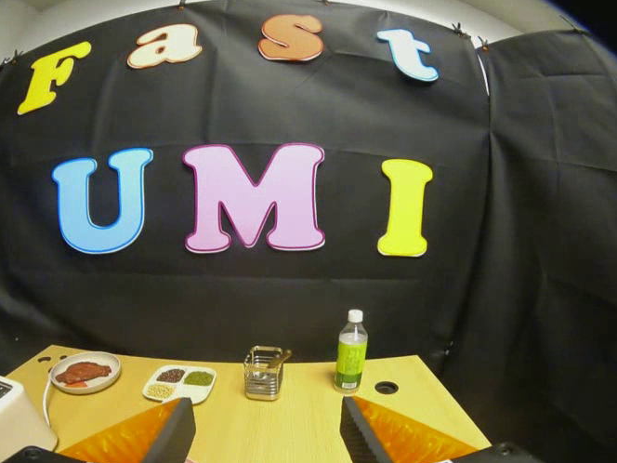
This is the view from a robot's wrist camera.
<question>Depth-wise, which is further back, pixel (464,402) or pixel (56,256)? Reply in plain English.</question>
<answer>That would be pixel (464,402).</answer>
<question>Depth-wise, which is further back, pixel (148,265) or pixel (410,346)? Reply in plain English.</question>
<answer>That would be pixel (410,346).</answer>
<question>What's the depth to pixel (79,165)? Reply in plain English.</question>
<answer>Depth: 27.8 inches.</answer>
<question>I'd like the distance from the camera to pixel (337,94). Reply in plain English.</question>
<answer>Roughly 32.0 inches.</answer>
<question>So is pixel (300,128) further from the camera than 60 inches, would you say?</question>
<answer>no</answer>
<question>In the actual world, pixel (79,165) is how far from pixel (300,128)? Reply in plain English.</question>
<answer>Roughly 25.9 inches in a straight line.</answer>
